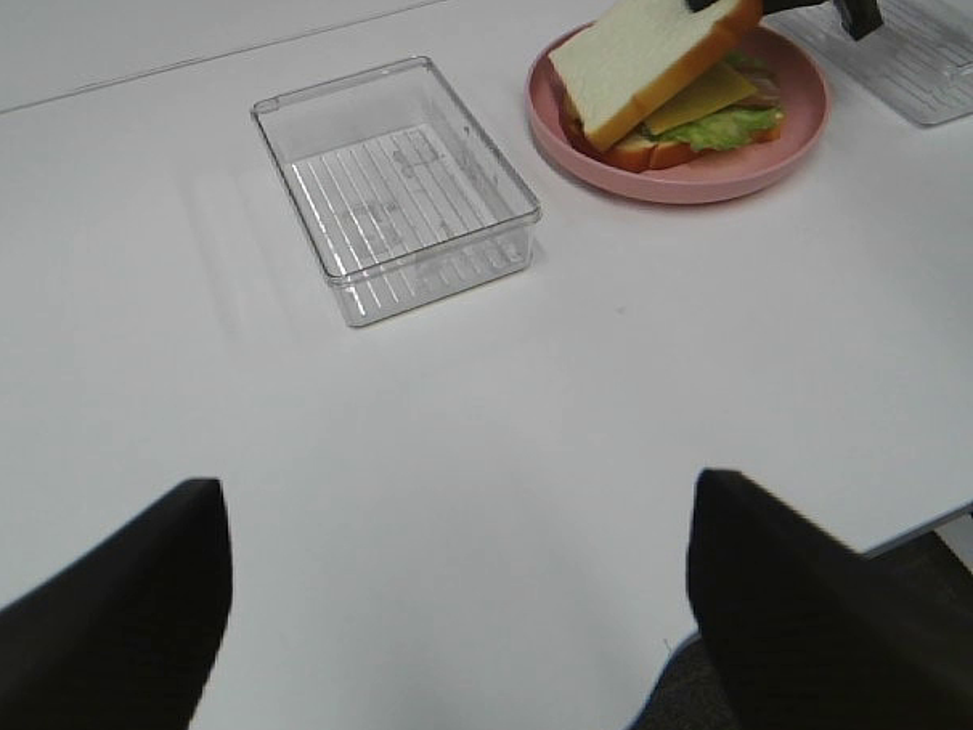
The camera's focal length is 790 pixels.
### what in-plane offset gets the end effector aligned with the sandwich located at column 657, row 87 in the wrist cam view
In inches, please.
Right 5.3 inches / up 1.2 inches.

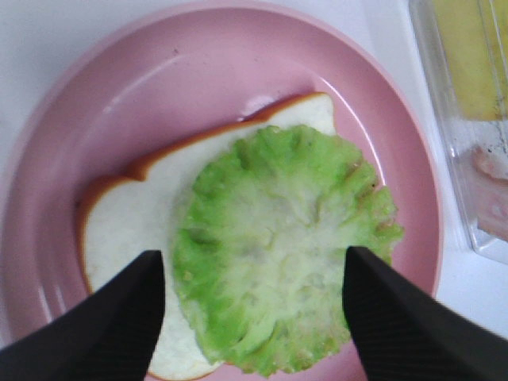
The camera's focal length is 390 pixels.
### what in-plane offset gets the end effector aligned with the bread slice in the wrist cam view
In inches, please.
Left 1.9 inches / up 0.2 inches.

